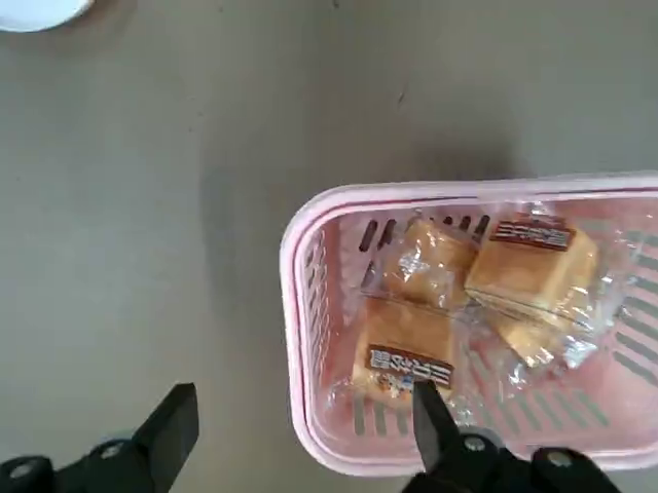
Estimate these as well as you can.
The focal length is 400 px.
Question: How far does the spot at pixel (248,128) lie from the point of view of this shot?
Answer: 37.4 centimetres

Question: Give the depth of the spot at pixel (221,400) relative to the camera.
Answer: 43.6 centimetres

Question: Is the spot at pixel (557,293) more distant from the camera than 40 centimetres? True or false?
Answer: False

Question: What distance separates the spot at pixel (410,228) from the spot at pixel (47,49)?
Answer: 36.9 centimetres

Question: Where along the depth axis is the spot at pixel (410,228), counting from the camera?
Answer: 34.4 centimetres

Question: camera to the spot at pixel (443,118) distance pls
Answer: 36.7 centimetres

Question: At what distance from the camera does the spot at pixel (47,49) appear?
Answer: 36.3 centimetres

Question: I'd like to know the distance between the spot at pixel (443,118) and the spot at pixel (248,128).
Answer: 18.2 centimetres

